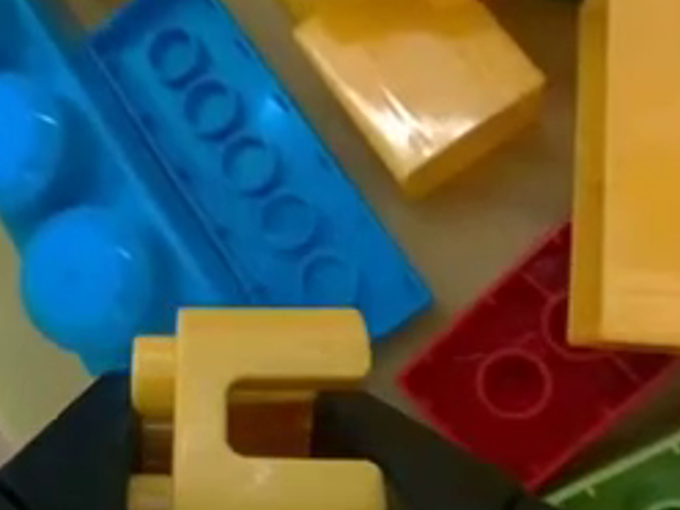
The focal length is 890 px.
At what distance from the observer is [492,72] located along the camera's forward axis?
17.3 cm

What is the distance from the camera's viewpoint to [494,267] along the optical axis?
201 mm

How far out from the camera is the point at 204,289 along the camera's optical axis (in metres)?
0.170

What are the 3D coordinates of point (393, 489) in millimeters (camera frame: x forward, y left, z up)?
(80, -4, -20)

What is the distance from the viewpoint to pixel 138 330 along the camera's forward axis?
159 mm

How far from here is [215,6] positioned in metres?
0.203

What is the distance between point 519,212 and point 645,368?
4.2 cm

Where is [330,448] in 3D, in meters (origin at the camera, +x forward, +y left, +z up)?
(0.096, 0.001, -0.021)

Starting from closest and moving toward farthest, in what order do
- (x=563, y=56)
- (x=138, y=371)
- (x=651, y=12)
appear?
(x=138, y=371) < (x=651, y=12) < (x=563, y=56)

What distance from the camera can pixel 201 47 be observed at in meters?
0.202

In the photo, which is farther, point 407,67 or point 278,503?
point 407,67

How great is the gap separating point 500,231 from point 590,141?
4.9 centimetres

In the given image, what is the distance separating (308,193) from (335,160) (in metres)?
0.015

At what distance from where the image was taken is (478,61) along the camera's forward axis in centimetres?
17.4

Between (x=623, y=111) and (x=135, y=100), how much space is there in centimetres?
10.9

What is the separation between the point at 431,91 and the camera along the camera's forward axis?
6.86 inches

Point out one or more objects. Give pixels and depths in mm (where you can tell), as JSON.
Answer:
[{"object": "blue brick", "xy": [119, 105]}, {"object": "red brick", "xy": [555, 341]}, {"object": "small yellow brick", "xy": [250, 481], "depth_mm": 82}]
